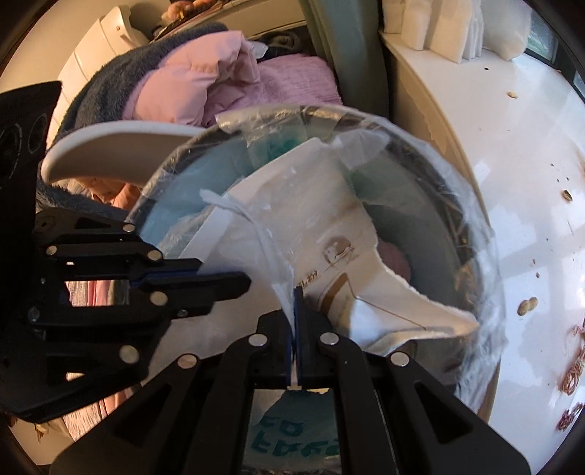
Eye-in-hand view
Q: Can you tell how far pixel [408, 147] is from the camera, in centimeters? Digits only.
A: 9.7
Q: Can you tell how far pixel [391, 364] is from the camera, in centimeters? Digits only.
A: 6.2
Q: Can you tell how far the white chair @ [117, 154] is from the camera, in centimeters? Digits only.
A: 19.7
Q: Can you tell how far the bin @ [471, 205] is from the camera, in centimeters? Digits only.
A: 7.8
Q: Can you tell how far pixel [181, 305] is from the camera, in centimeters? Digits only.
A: 8.6
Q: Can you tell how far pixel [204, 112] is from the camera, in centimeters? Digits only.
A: 32.4
